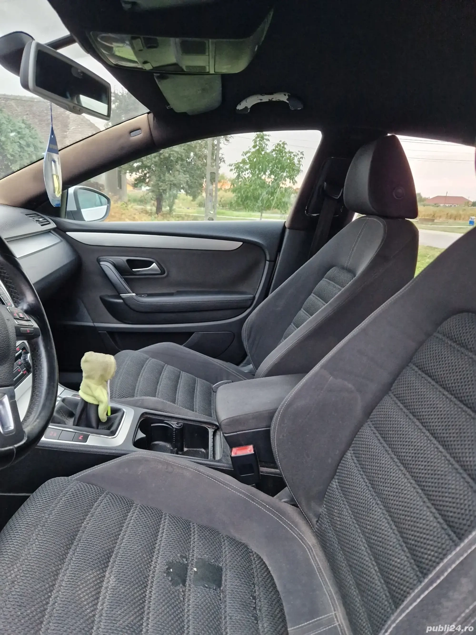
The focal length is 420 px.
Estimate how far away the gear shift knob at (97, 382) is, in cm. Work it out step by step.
Edge pixels: (109, 354), (101, 421)
Real size ~ 15.7 cm
Apparent size = sqrt((109 - 101)**2 + (421 - 354)**2) = 67 px
Depth = focal length * real size / apparent size = 420 * 15.7 / 67 = 98.4 cm
